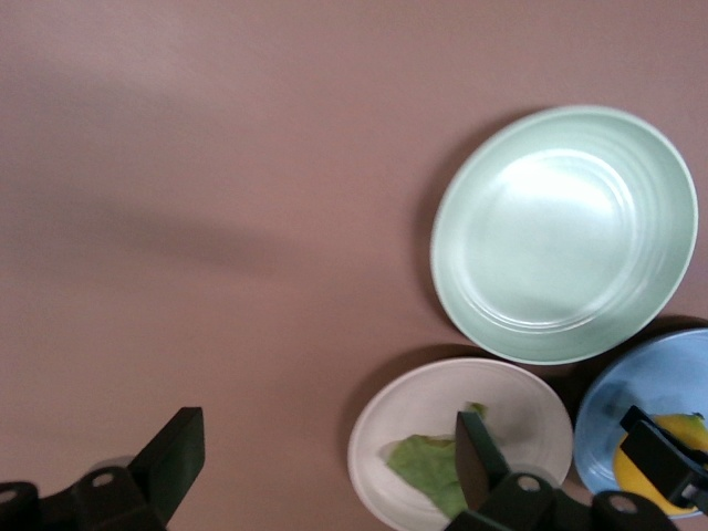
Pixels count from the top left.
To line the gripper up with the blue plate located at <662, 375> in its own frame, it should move 0.276 meters right and 0.048 meters down.
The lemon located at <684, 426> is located 0.313 meters from the end effector's fingertips.
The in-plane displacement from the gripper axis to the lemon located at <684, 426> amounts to 0.261 meters right and 0.072 meters down.
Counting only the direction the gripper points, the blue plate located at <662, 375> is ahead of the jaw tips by 0.204 meters.
